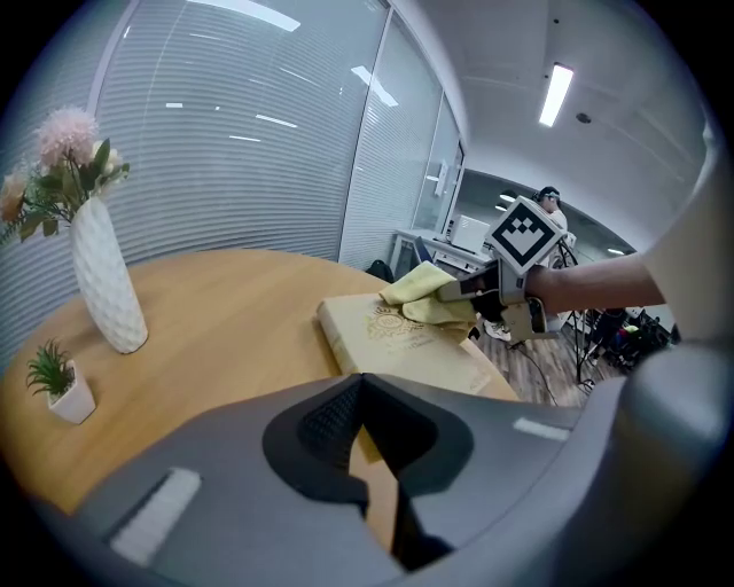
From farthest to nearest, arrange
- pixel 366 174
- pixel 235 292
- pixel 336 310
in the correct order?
1. pixel 366 174
2. pixel 235 292
3. pixel 336 310

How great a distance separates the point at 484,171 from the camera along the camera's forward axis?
2.771 meters

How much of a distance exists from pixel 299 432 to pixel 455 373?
0.593 feet

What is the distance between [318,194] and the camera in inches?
29.94

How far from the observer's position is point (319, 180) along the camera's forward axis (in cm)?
72.5

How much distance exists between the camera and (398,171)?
1.195m

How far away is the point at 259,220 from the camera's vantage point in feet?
1.965

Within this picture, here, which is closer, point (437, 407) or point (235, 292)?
point (437, 407)

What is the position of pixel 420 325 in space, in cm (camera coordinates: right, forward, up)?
(8.4, 24.8, -4.9)

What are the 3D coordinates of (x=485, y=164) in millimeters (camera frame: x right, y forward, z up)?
(2571, 2691, 2705)

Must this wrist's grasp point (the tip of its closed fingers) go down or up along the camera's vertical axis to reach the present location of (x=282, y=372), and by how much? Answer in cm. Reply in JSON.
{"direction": "down", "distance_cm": 4.3}

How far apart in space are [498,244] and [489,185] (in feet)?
14.485

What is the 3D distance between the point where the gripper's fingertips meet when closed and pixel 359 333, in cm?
10.2

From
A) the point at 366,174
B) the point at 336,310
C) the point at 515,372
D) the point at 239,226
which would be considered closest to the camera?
the point at 336,310

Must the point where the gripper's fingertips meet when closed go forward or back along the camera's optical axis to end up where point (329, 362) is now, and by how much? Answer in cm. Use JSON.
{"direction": "forward", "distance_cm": 10.3}

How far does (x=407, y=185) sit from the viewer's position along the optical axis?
1402 millimetres

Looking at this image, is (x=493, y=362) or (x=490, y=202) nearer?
(x=493, y=362)

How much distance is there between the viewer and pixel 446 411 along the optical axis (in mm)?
61

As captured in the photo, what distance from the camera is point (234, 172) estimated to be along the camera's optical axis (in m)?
0.436

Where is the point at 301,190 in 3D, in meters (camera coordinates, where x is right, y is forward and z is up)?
(-0.278, 0.681, 0.454)

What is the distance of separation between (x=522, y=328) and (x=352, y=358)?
0.713 ft

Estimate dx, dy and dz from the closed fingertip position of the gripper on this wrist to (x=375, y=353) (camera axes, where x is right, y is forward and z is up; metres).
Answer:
(0.005, 0.076, -0.015)

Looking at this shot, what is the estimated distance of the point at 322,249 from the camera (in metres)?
0.954

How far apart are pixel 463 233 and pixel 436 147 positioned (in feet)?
3.877

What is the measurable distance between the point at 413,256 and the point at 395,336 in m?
0.672

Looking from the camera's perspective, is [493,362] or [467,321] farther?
[493,362]

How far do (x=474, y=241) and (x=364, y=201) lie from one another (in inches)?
38.47
